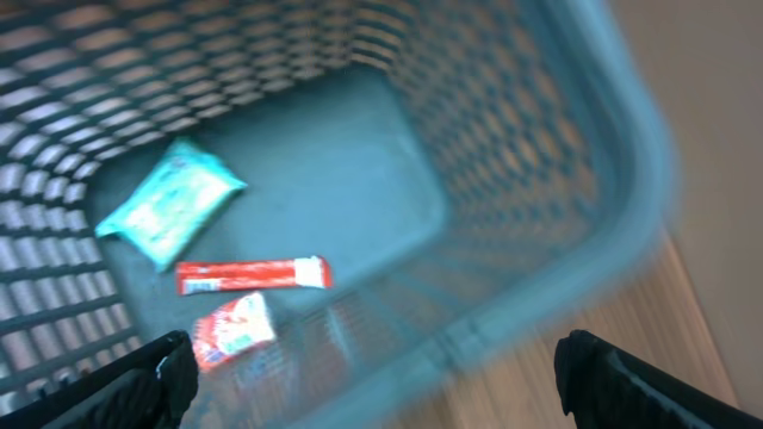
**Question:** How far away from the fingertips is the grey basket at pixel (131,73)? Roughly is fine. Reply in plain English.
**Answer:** The Euclidean distance from the gripper fingertips to the grey basket is 13 in.

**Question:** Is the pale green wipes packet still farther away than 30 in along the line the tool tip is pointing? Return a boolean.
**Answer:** False

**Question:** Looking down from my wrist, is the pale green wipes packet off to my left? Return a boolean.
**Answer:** True

